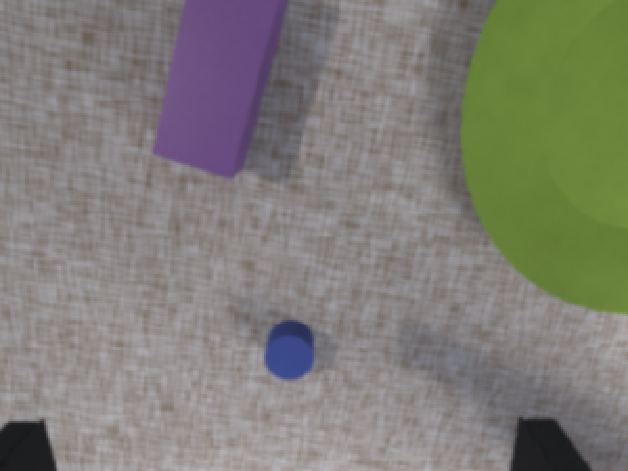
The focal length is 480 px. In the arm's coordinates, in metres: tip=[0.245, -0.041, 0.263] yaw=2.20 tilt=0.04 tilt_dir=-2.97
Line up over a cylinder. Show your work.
Cylinder: pixel (290, 351)
Going straight down, the gripper lands at: (302, 252)
Offset right in the picture ≈ -0.008 m
Offset up in the picture ≈ -0.051 m
Picture right, in the arm's axes = (cos(yaw), sin(yaw)) = (cos(2.20), sin(2.20)) = (-0.589, 0.808)
Picture up, in the arm's axes = (-sin(yaw), cos(yaw)) = (-0.808, -0.589)
Move = offset right · picture right + offset up · picture up = -0.008 · (-0.589, 0.808) + (-0.051) · (-0.808, -0.589) = (0.046, 0.024) m
Target = tip + move = (0.245, -0.041) + (0.046, 0.024) = (0.291, -0.017) m
Distance to move = √(0.046² + 0.024²) = 0.052 m
Lined up before moving (within 0.02 m)? 0.052 ≥ 0.02, so no
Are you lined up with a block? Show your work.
Block: pixel (221, 64)
Going straight down, the gripper lands at: (302, 252)
Offset right in the picture ≈ -0.032 m
Offset up in the picture ≈ 0.095 m
Picture right, in the arm's axes = (cos(yaw), sin(yaw)) = (cos(2.20), sin(2.20)) = (-0.589, 0.808)
Picture up, in the arm's axes = (-sin(yaw), cos(yaw)) = (-0.808, -0.589)
Move = offset right · picture right + offset up · picture up = -0.032 · (-0.589, 0.808) + 0.095 · (-0.808, -0.589) = (-0.058, -0.082) m
Target = tip + move = (0.245, -0.041) + (-0.058, -0.082) = (0.187, -0.123) m
Distance to move = √((-0.058)² + (-0.082)²) = 0.100 m
Lined up (within 0.02 m)? 0.100 ≥ 0.02, so no
